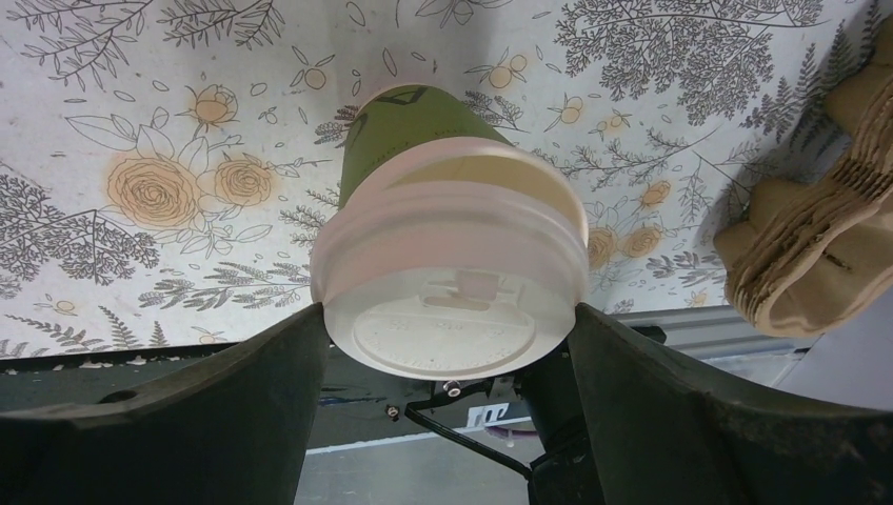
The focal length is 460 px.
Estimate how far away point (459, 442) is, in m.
0.38
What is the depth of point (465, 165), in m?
0.13
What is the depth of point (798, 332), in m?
0.31
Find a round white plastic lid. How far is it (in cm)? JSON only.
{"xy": [448, 262], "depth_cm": 11.5}
